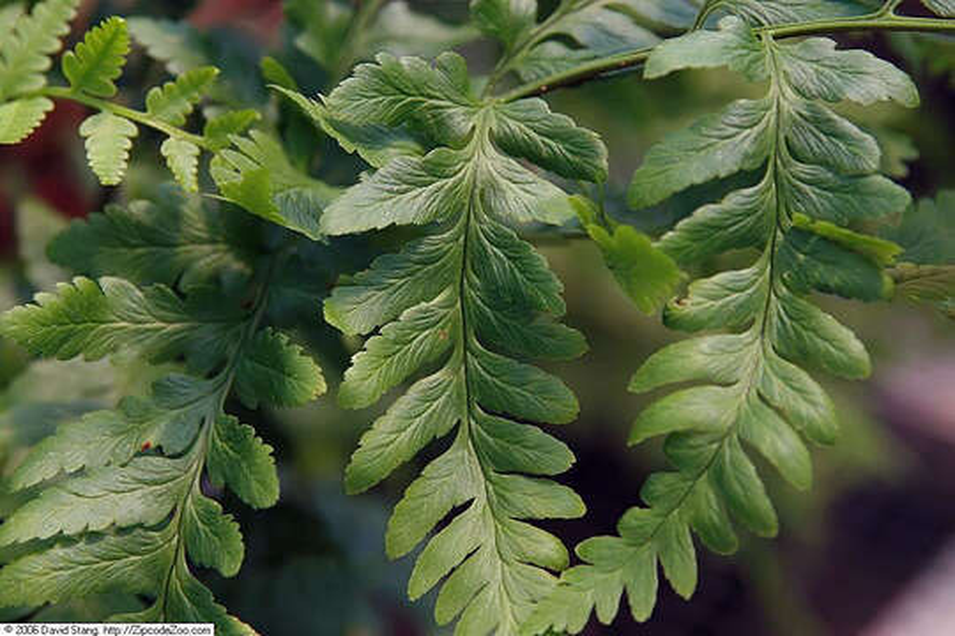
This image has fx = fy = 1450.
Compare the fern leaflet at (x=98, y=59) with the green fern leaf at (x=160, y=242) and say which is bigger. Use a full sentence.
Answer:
Physically, out of the green fern leaf at (x=160, y=242) and the fern leaflet at (x=98, y=59), the larger is the green fern leaf.
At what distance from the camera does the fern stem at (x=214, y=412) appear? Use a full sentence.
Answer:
The fern stem at (x=214, y=412) is at a depth of 36.1 cm.
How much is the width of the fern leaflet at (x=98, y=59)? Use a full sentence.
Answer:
The real-world width of the fern leaflet at (x=98, y=59) is close to 1.3 cm.
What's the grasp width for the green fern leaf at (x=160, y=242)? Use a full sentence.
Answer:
The green fern leaf at (x=160, y=242) is approximately 2.5 cm in width.
